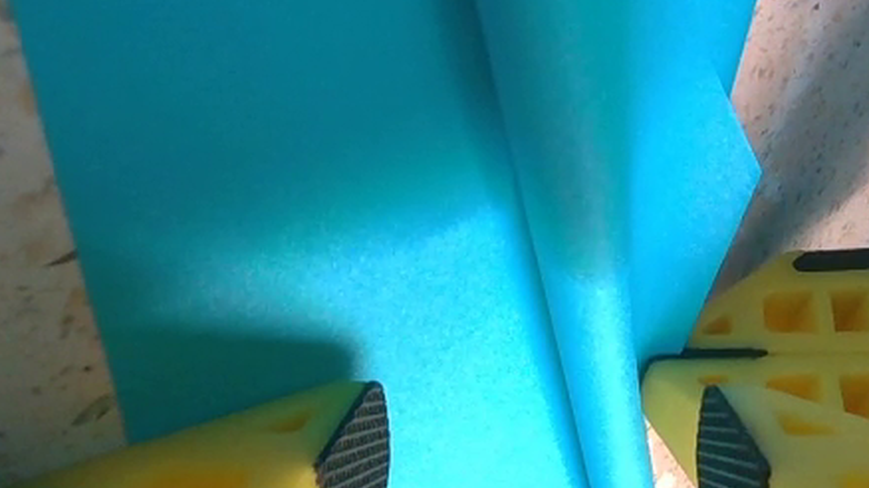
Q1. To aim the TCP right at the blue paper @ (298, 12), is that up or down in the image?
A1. up

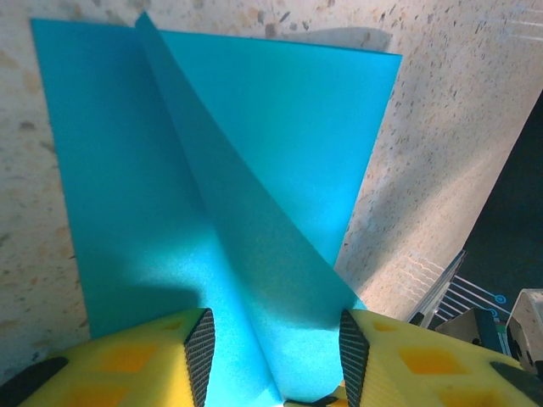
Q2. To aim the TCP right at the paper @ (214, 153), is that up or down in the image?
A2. up

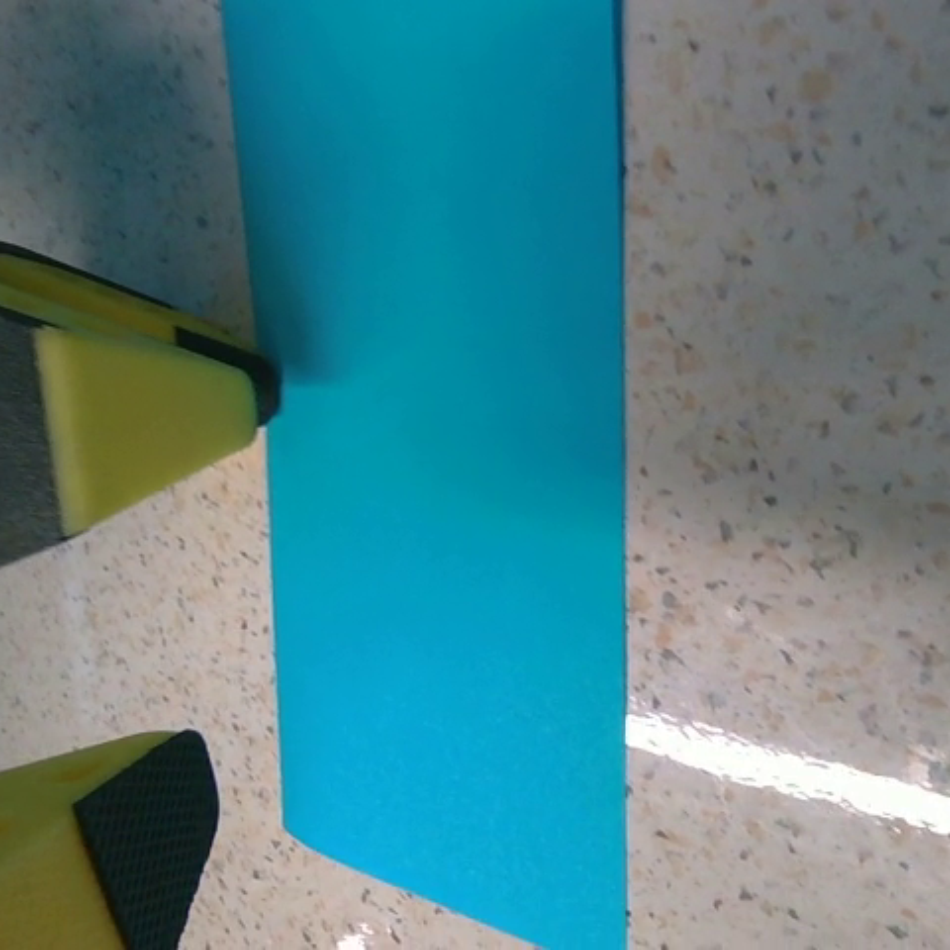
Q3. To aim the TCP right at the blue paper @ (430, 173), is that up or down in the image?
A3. up

